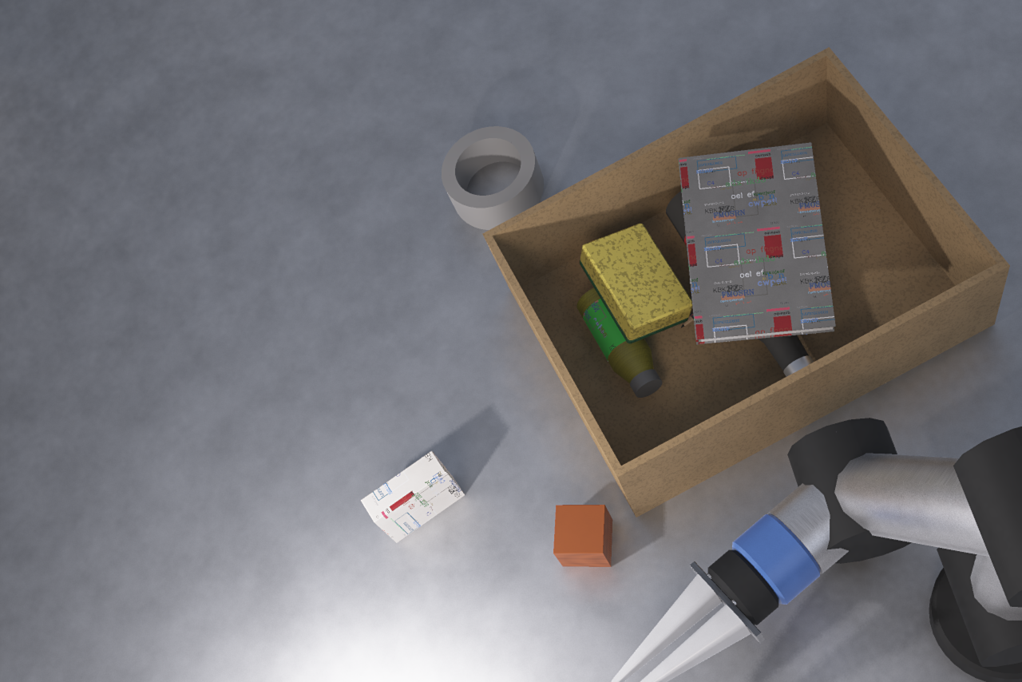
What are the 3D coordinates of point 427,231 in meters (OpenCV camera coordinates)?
(-0.096, -0.126, 1.408)

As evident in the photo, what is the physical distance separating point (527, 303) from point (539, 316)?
0.415 feet

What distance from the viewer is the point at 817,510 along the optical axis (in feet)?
3.403

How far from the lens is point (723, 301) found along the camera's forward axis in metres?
1.177

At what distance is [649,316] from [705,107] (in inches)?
12.28

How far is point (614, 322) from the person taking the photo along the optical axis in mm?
1250

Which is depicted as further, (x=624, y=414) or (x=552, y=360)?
(x=624, y=414)

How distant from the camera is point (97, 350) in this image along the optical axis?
144.4 cm

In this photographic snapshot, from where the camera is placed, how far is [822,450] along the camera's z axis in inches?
41.41

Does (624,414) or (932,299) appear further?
(624,414)

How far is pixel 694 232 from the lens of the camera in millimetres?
1201

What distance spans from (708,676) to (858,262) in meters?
0.450

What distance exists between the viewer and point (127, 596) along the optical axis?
129.6 cm

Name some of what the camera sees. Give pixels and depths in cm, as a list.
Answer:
- sponge (635, 283): 123.3 cm
- book (755, 244): 118.7 cm

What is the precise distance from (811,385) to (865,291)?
175 millimetres

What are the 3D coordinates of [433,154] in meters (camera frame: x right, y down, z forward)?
(-0.092, -0.221, 1.454)

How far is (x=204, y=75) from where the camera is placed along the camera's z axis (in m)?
1.595

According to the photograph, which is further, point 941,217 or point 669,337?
point 669,337
